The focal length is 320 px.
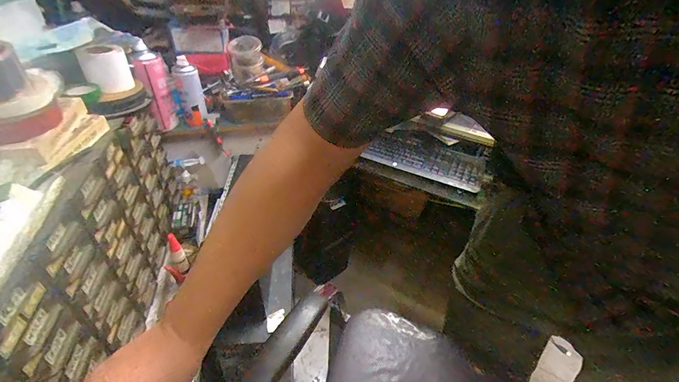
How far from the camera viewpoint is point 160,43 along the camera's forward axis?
2.555 ft

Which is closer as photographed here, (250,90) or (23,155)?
(23,155)

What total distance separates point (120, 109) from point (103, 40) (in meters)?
0.121

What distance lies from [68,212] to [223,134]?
0.424 metres

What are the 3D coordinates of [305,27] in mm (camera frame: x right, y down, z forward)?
(-109, -524, 1019)

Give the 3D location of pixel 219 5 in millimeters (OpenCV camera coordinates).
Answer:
(-276, -428, 733)

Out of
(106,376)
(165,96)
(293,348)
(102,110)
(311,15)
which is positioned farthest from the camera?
(311,15)

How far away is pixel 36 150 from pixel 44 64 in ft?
0.696

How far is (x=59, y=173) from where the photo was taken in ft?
1.320

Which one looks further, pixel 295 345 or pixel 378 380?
pixel 378 380

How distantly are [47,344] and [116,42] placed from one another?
52.1cm

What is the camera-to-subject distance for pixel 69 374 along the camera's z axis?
375 millimetres

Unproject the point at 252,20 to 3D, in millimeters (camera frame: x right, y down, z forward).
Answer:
(-291, -570, 1061)

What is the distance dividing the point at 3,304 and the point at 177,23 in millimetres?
666

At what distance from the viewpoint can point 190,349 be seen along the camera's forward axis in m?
0.334

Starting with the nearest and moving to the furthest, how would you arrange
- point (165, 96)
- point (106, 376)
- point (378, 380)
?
point (106, 376) < point (378, 380) < point (165, 96)

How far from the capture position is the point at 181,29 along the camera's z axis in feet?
2.410

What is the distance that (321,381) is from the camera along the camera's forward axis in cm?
110.5

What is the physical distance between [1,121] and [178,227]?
37.1 centimetres

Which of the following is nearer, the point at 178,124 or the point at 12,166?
the point at 12,166

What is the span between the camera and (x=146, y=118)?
2.300ft

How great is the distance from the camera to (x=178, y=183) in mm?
833

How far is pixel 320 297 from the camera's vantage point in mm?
557
